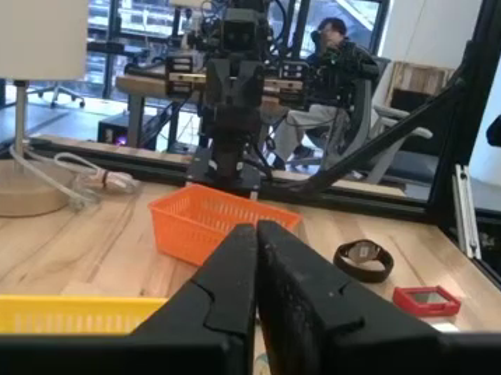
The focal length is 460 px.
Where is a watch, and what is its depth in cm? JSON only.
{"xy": [358, 252], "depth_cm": 56.3}
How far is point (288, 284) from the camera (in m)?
0.075
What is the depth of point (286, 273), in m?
0.078
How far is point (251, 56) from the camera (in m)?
0.589
